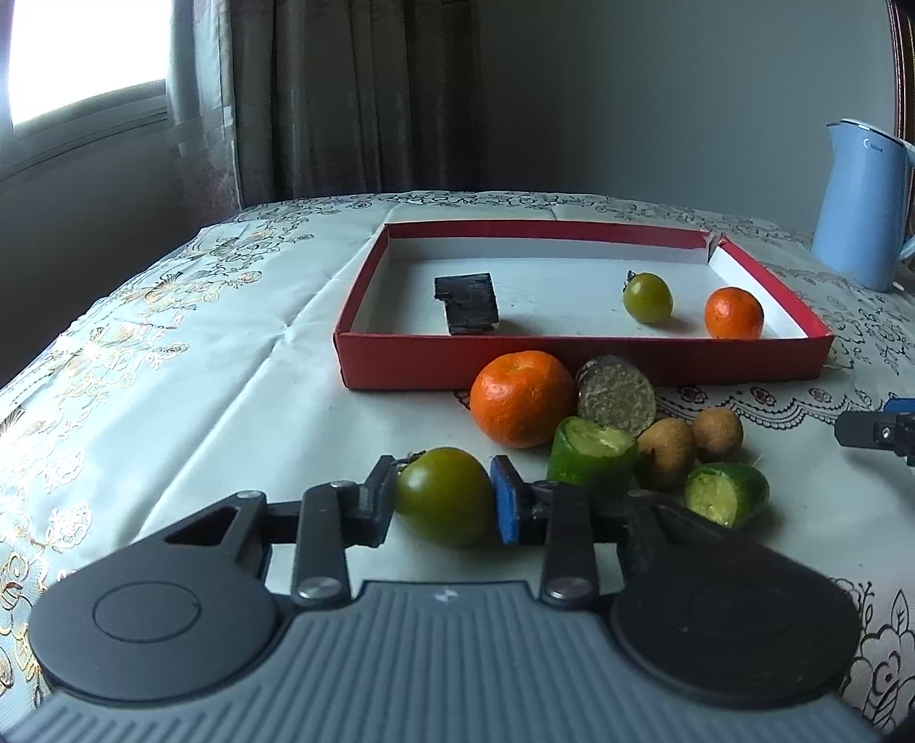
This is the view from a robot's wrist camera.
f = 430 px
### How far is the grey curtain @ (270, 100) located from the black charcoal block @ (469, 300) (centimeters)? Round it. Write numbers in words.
Sixty-six centimetres.

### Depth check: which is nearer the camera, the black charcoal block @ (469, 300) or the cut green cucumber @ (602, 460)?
The cut green cucumber.

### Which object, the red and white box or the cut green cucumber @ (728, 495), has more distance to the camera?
The red and white box.

